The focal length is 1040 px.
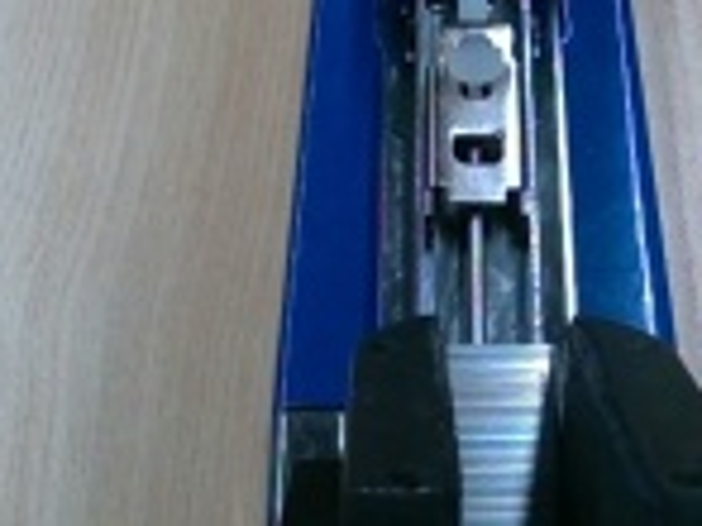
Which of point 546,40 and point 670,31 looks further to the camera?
point 670,31

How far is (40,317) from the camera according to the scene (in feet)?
0.54

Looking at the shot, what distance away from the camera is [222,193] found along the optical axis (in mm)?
167

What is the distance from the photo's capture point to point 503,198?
0.13 m

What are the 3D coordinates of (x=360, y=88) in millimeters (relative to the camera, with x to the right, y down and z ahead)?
(2, -26, 158)

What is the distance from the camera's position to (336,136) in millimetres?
157

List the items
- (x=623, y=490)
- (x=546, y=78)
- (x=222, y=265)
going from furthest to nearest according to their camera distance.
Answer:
(x=222, y=265) > (x=546, y=78) > (x=623, y=490)

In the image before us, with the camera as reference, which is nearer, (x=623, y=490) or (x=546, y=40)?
(x=623, y=490)

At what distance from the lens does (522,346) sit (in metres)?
0.10

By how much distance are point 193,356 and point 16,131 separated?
1.97 inches

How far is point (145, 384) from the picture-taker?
158 millimetres

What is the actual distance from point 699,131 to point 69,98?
0.10 meters

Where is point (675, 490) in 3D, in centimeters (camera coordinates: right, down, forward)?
(2.3, 1.6, 7.1)

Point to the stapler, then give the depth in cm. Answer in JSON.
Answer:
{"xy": [327, 246], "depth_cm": 15.1}

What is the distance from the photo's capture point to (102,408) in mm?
157

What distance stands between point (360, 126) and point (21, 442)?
6.9cm

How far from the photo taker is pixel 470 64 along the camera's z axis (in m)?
0.13

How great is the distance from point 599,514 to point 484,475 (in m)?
0.01
